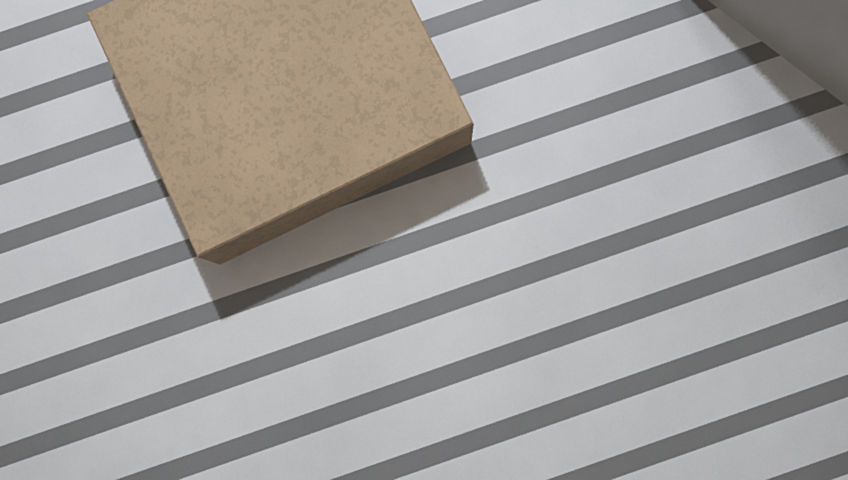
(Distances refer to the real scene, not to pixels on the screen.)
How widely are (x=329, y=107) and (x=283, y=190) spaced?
39 mm

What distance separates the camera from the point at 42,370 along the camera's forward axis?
392 mm

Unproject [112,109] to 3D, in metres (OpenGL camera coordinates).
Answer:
(-0.141, 0.059, -0.405)

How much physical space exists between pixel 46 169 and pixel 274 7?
13.0cm

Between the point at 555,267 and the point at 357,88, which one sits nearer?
the point at 357,88

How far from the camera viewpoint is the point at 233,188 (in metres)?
0.36

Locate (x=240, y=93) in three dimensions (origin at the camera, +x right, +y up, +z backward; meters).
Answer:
(-0.075, 0.060, -0.365)

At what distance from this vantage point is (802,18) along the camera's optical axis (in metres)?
0.36

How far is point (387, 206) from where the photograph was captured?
15.61 inches

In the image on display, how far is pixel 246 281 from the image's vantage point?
39.4 cm

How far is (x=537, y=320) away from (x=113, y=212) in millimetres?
194

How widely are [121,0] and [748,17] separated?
26.8 cm

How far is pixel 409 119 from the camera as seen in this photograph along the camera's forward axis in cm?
36.2

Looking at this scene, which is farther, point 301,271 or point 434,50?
point 301,271

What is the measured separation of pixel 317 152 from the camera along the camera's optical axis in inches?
14.25

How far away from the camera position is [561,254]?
392 millimetres

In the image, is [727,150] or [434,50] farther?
[727,150]
